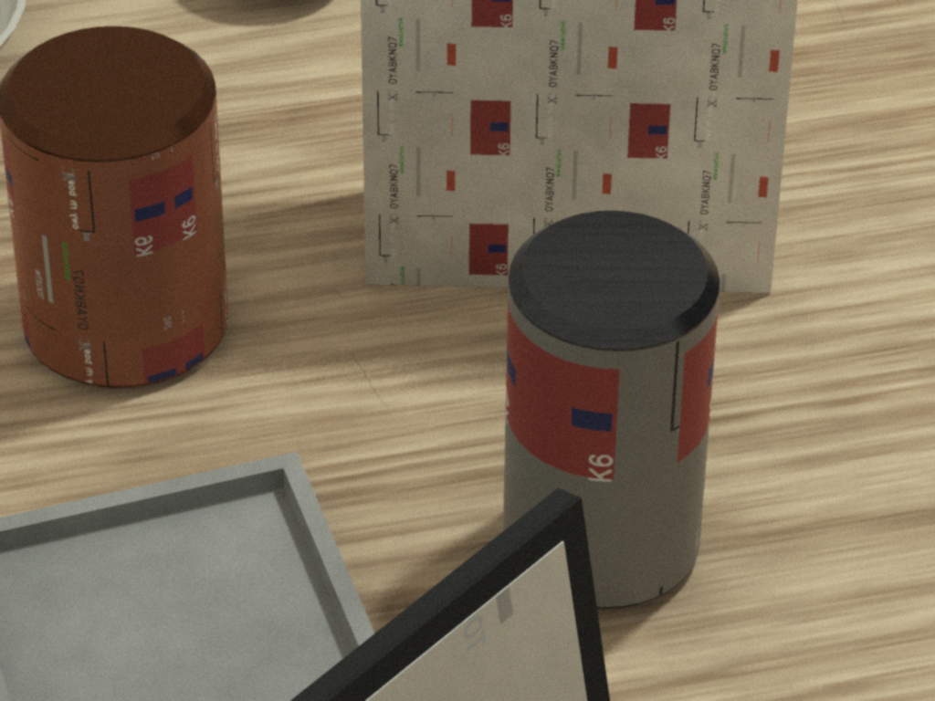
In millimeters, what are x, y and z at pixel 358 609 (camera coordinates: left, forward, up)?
(35, 1050, -84)

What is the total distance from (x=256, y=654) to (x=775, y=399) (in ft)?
0.72

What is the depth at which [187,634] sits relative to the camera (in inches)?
41.47

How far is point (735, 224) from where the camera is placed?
1.17 metres

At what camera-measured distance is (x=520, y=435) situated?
1033 millimetres

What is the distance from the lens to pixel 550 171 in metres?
1.15

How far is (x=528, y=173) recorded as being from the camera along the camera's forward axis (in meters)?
1.15

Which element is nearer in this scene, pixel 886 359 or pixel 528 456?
pixel 528 456

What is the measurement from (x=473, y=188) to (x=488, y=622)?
36.9 cm

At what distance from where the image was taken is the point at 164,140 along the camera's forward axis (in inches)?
42.47

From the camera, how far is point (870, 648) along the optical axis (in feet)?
3.46

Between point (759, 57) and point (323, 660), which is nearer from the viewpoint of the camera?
point (323, 660)

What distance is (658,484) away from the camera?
103.0 cm

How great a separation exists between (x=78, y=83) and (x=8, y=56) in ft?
0.67

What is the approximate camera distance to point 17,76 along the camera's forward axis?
1101 mm

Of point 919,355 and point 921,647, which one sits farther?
point 919,355

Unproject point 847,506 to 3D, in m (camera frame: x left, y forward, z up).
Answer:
(-0.130, 1.105, -0.053)

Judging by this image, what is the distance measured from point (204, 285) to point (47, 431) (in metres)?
0.07

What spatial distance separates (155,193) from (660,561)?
21.0 cm

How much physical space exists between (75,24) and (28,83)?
0.711 feet

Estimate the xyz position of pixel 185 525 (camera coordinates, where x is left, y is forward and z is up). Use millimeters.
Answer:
(95, 1091, -59)
